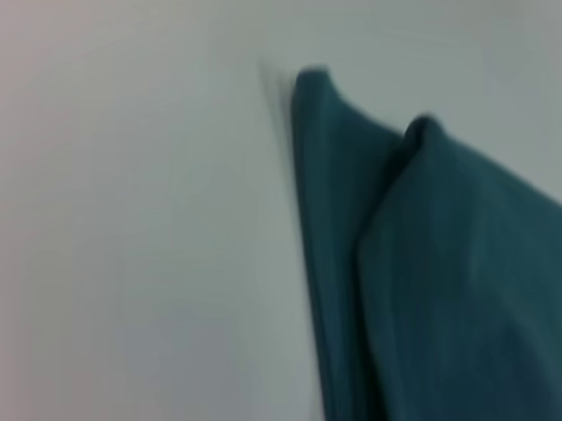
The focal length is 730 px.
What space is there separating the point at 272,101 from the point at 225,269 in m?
0.085

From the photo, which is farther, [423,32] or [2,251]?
[423,32]

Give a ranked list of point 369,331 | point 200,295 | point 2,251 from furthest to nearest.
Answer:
point 369,331, point 200,295, point 2,251

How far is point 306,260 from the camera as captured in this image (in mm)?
261

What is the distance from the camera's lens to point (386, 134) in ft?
1.067

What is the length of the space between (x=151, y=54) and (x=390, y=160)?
0.116m

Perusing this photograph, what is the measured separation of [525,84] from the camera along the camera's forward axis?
1.611 feet

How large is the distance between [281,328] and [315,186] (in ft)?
0.216

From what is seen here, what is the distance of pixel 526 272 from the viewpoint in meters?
0.363

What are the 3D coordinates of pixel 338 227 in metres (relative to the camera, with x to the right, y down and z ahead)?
(0.022, 0.006, 0.278)

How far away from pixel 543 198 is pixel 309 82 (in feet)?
0.619

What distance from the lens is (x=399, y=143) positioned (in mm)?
331

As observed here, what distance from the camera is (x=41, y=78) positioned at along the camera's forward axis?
0.215m

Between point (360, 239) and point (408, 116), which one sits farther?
point (408, 116)

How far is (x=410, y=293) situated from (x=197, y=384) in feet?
0.349

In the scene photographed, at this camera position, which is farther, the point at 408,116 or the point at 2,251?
the point at 408,116

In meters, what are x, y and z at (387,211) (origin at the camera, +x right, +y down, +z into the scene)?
(0.043, 0.000, 0.295)

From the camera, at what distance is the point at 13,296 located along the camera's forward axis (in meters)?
0.179

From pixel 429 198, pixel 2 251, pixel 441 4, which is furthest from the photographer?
pixel 441 4

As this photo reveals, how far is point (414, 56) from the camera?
0.392m

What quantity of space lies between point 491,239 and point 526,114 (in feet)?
0.509

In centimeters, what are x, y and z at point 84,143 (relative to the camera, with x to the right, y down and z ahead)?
(-5.7, -1.9, 21.5)

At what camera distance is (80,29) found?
23.5 cm
